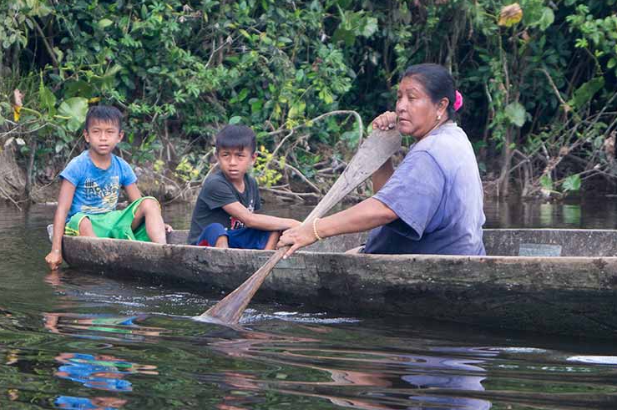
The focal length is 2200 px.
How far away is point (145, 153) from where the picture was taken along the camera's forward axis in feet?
64.2

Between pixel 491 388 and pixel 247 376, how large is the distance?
0.70m

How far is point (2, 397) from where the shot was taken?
550 centimetres

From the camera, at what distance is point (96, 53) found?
19.2 m

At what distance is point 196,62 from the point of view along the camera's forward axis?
64.1ft

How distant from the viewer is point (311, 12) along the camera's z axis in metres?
20.7

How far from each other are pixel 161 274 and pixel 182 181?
10.3 meters

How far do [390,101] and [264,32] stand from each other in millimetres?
2024

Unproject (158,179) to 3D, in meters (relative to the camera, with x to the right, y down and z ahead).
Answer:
(-1.37, -0.24, 20.08)

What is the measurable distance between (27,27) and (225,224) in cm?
793

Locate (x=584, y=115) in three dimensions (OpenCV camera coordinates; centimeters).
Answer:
(270, -87, 2154)

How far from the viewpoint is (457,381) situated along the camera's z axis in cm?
611

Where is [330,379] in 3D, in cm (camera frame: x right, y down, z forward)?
(6, 48, 607)

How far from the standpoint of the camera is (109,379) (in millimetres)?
5971

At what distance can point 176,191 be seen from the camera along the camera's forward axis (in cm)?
1982

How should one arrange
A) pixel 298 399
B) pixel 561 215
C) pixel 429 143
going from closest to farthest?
pixel 298 399, pixel 429 143, pixel 561 215

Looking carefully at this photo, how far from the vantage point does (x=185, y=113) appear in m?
20.5

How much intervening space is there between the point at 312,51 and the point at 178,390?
1601 cm

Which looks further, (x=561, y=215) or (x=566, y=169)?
(x=566, y=169)

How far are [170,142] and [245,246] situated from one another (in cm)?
1011

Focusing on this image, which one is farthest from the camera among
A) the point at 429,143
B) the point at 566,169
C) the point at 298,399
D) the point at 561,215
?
the point at 566,169

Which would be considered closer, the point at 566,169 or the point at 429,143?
the point at 429,143

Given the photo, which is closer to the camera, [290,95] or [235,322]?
[235,322]
